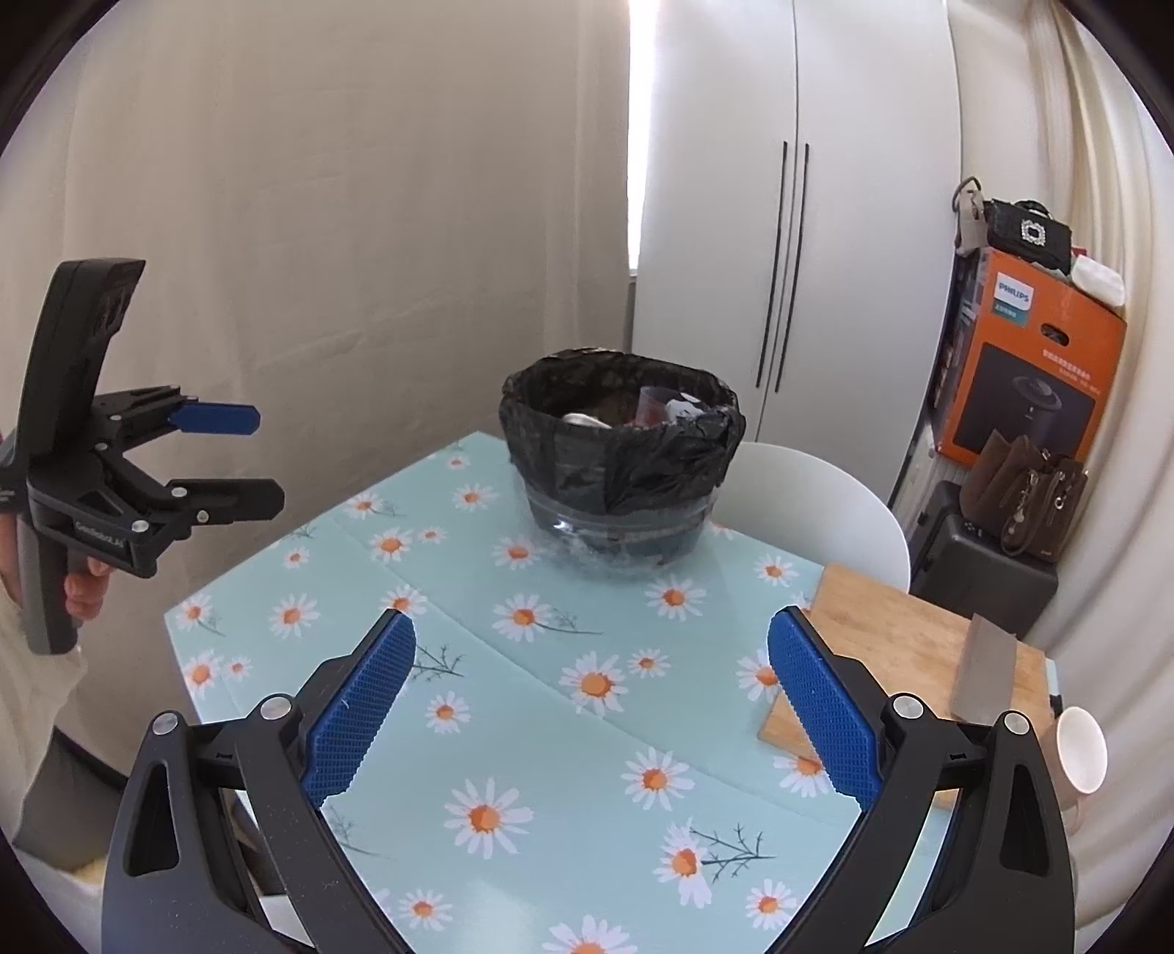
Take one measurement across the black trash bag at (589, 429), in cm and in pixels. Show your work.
Physical size ≈ 22.4 cm
Edge pixels: (499, 412), (731, 458)
Size in the image = √((731 - 499)² + (458 - 412)²) = 237 px
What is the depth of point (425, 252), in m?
0.762
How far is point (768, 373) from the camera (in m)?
1.303
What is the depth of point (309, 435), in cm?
70.2
